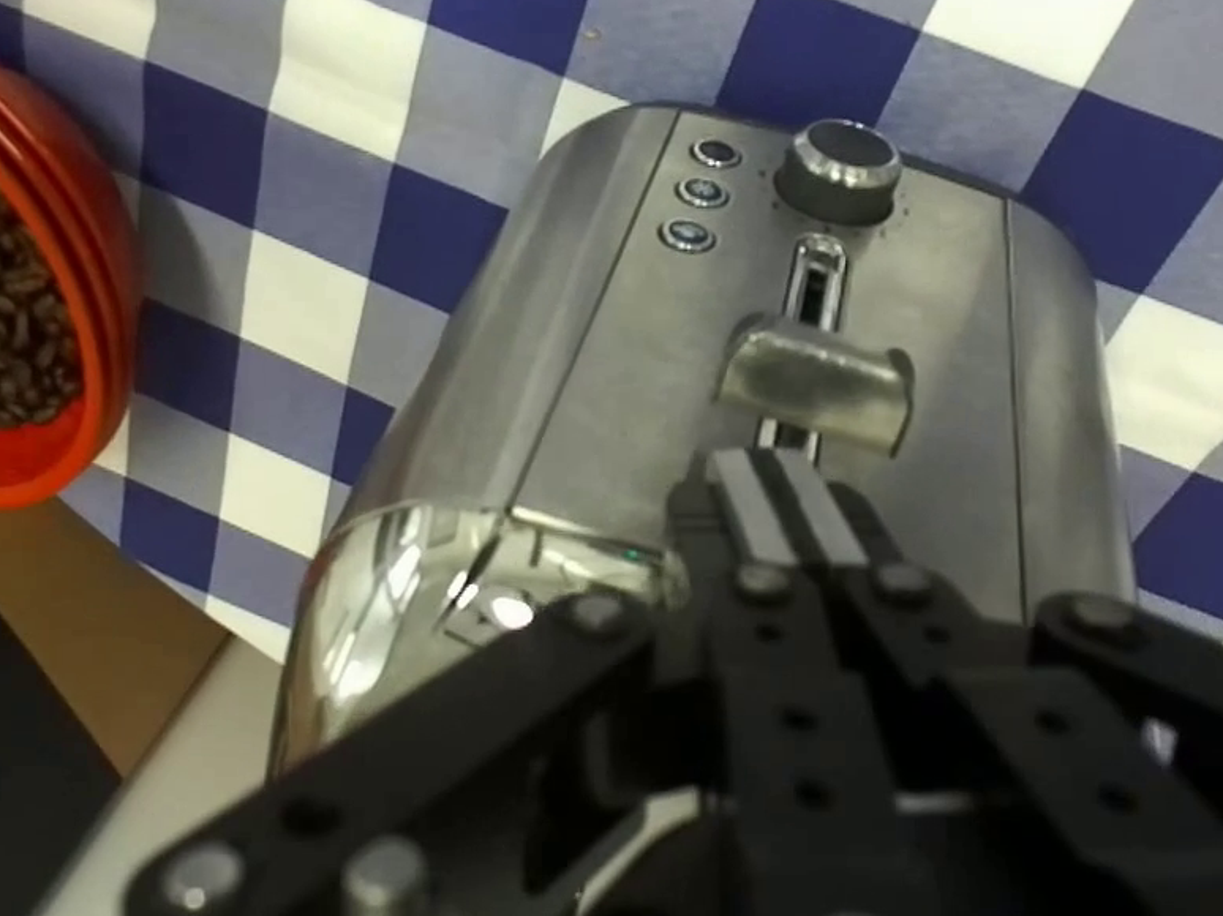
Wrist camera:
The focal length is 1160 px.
Q: If the knob were pushed directly toward the centre of the photo, which way would it move in the image, right or left?
A) left B) right
A: A) left
Q: In a left-right mirrored copy of this photo, which side shows the knob, left or right?
A) right B) left
A: B) left
